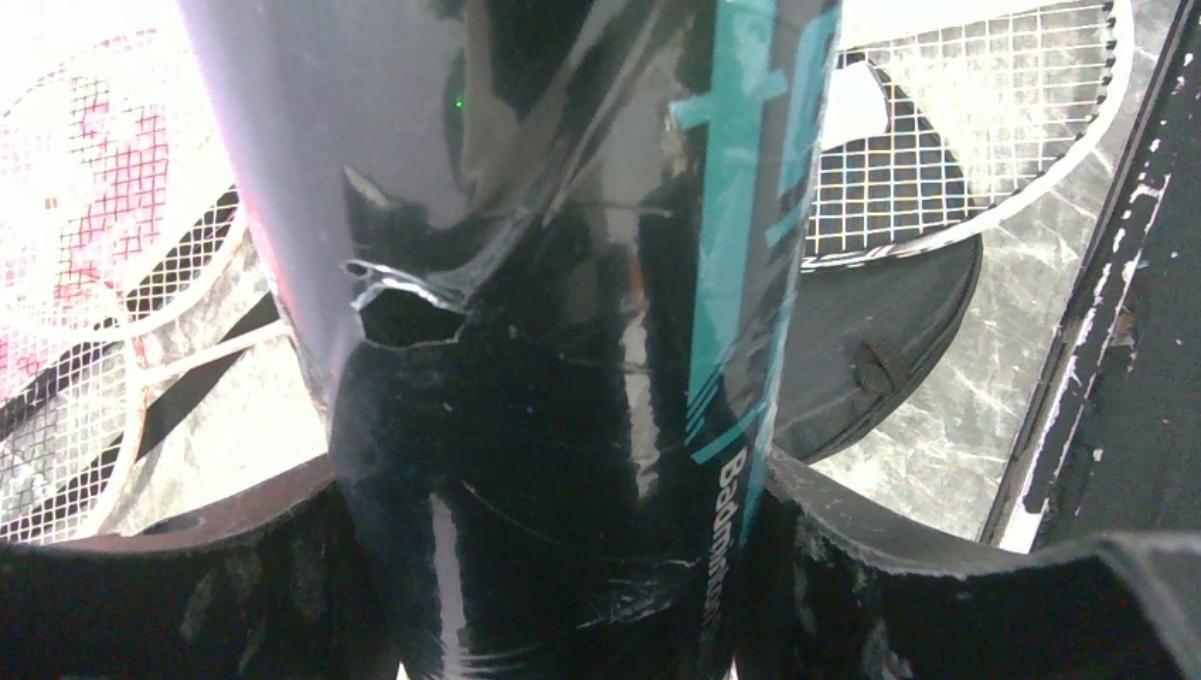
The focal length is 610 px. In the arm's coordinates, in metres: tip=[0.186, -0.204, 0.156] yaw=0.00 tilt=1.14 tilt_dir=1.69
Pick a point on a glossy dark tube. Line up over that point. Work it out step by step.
Glossy dark tube: at (523, 163)
Spot straight below the gripper: (574, 415)
Gap right in the image ~ 0.026 m (measured in the arm's xy plane; from this camera angle, the point appears left of the landing spot)
Gap up in the image ~ 0.009 m
Image right, in the arm's axes = (cos(yaw), sin(yaw)) = (cos(0.00), sin(0.00)) = (1.000, 0.000)
Image up, in the arm's axes = (-sin(yaw), cos(yaw)) = (0.000, 1.000)
Move = gap right * image right + gap up * image up = 0.026 * (1.000, 0.000) + 0.009 * (0.000, 1.000) = (0.026, 0.009) m
New position = tip + move = (0.186, -0.204) + (0.026, 0.009) = (0.212, -0.195) m
Length of the move = sqrt(0.026**2 + 0.009**2) = 0.028 m
Lined up to begin with (within 0.02 m)? 0.028 >= 0.02, so no
